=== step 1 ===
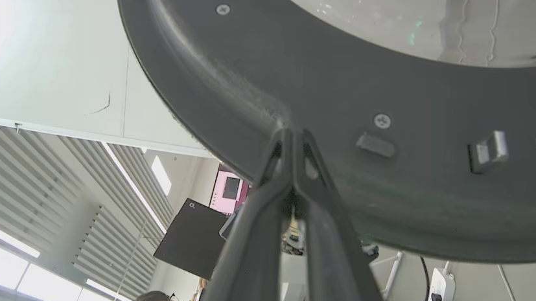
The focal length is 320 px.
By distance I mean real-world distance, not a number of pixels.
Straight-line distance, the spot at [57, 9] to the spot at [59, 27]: 2.0 in.
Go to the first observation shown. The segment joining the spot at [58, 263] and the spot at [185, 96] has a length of 131.8 in.
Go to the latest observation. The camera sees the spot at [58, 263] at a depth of 112.4 in.
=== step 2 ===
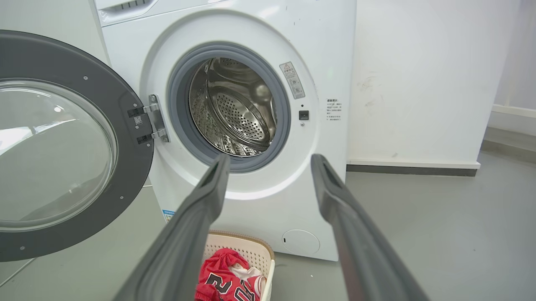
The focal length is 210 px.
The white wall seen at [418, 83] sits 34.4 in from the camera.
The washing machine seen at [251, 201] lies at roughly 23.6 in from the camera.
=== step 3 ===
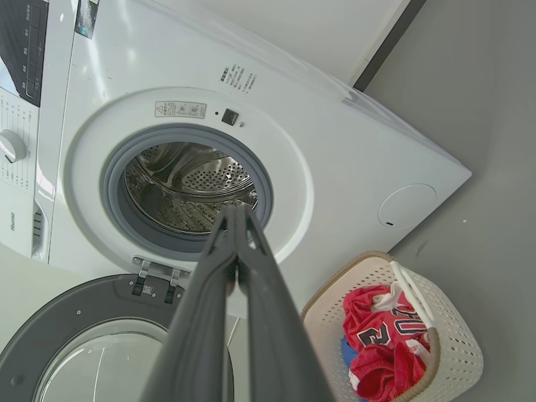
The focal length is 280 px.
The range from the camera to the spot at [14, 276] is 42.7 in.
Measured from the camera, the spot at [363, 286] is 24.1 in away.
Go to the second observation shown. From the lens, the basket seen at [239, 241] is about 23.4 in away.
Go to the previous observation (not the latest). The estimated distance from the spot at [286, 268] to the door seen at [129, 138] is 23.4 in.
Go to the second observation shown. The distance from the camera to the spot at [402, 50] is 33.1 in.
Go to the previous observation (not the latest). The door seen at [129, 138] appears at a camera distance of 20.5 in.
